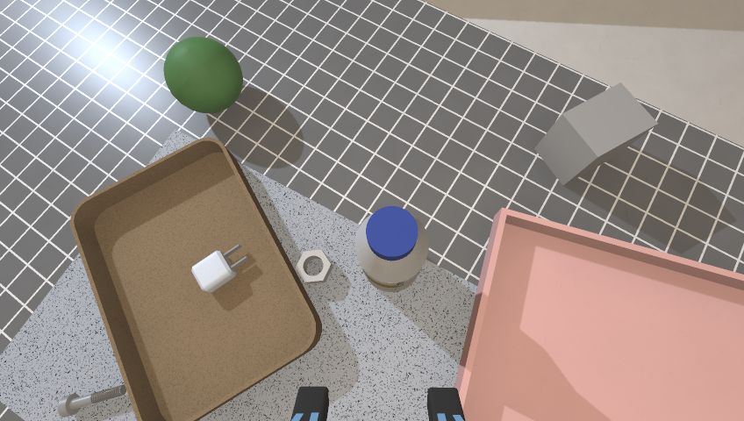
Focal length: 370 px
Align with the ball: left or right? left
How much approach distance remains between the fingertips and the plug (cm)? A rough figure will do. 18
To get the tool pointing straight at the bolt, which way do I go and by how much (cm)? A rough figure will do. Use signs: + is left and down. [+23, +14]
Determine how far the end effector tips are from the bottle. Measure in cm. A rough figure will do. 10
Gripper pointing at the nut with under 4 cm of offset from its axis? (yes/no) No.
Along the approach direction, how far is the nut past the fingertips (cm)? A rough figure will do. 19
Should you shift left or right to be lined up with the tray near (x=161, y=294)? left
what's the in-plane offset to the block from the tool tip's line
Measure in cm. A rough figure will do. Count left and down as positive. [-16, -5]
